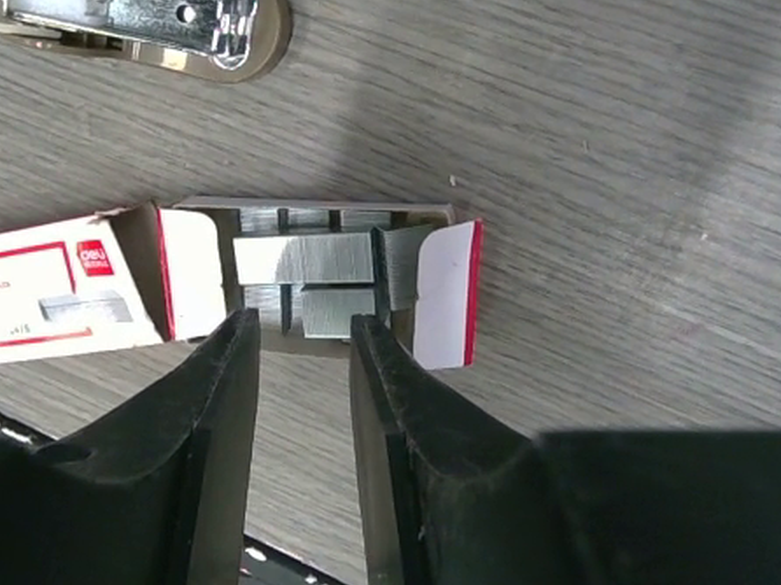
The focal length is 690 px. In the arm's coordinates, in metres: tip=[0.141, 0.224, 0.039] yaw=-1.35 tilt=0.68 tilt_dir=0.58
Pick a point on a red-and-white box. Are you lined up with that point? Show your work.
Red-and-white box: at (125, 277)
Spot straight below the gripper: (324, 302)
Gap right in the picture ≈ -0.049 m
Gap up in the picture ≈ 0.005 m
Picture right, in the arm's axes = (cos(yaw), sin(yaw)) = (cos(-1.35), sin(-1.35)) = (0.219, -0.976)
Picture up, in the arm's axes = (-sin(yaw), cos(yaw)) = (0.976, 0.219)
Move = gap right × picture right + gap up × picture up = -0.049 × (0.219, -0.976) + 0.005 × (0.976, 0.219) = (-0.006, 0.049) m
Goal = tip + move = (0.141, 0.224) + (-0.006, 0.049) = (0.135, 0.273) m
Length of the move = √((-0.006)² + 0.049²) = 0.049 m
Lined up (within 0.02 m)? 0.049 ≥ 0.02, so no
